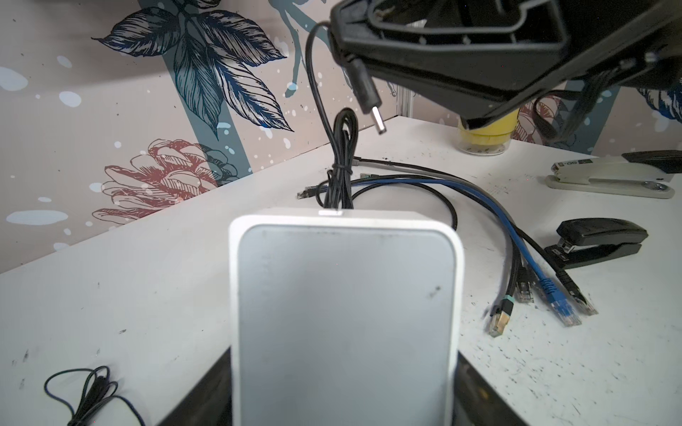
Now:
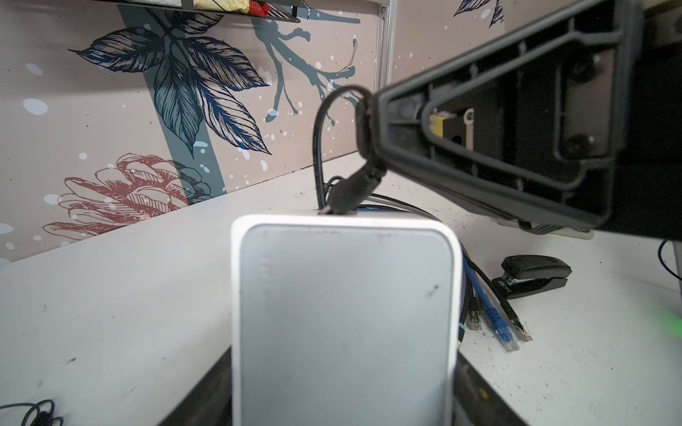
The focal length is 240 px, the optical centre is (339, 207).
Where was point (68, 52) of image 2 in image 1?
[91, 40]
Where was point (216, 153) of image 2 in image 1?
[239, 133]
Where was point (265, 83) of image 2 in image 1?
[282, 55]
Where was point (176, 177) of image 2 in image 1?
[203, 160]
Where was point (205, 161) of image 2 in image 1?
[229, 142]
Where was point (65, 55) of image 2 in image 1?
[90, 44]
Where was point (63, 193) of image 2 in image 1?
[105, 181]
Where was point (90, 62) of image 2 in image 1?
[112, 49]
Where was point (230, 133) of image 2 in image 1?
[251, 112]
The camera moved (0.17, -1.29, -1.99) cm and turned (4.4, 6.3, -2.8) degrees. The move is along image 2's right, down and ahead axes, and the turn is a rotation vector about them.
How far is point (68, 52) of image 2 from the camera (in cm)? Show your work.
Match in image 1: (91, 40)
Lens distortion: small, but non-square pixels can throw off triangulation
Estimated depth ~ 37.8 cm
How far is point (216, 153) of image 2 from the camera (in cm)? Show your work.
Match in image 1: (239, 133)
Lens distortion: small
Corrected for the turn = (239, 133) rotated by (-4.4, -6.3, 2.8) degrees = (213, 144)
Shift in y = 144 - 153 = -9 px, too small to triangulate
Estimated depth ~ 57.1 cm
